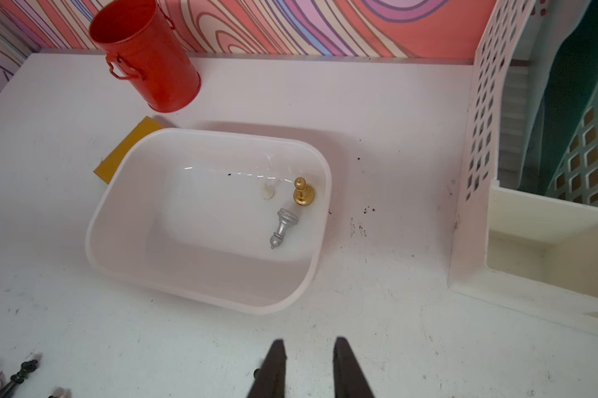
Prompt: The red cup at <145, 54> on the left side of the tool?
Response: yes

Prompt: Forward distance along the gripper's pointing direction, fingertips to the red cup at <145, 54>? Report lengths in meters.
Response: approx. 0.341 meters

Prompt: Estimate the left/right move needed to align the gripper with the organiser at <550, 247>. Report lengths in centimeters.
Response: 22.8 centimeters right

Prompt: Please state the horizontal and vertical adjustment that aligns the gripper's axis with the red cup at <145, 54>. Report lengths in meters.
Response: 0.222 meters left; 0.079 meters up

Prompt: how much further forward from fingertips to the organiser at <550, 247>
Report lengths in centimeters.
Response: approx. 15.5 centimeters

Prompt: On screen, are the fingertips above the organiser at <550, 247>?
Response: no

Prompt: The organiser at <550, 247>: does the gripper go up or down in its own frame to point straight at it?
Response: down

